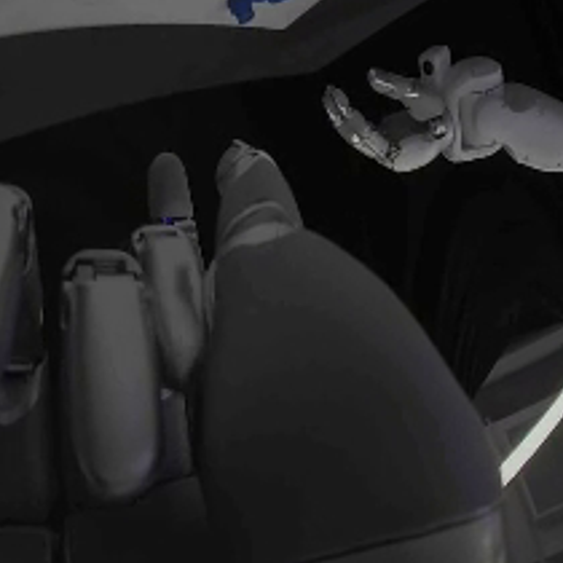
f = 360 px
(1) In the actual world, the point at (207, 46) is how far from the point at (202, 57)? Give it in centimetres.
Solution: They're about 1.9 centimetres apart.
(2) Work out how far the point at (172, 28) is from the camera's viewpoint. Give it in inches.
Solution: Estimated at 10.5 inches.
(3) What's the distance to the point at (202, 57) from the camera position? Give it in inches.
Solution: Roughly 14.5 inches from the viewpoint.
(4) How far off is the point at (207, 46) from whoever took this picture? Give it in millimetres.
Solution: Depth: 352 millimetres.
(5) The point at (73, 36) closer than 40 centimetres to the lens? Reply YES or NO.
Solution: YES
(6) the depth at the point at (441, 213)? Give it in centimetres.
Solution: The depth is 103.0 centimetres.
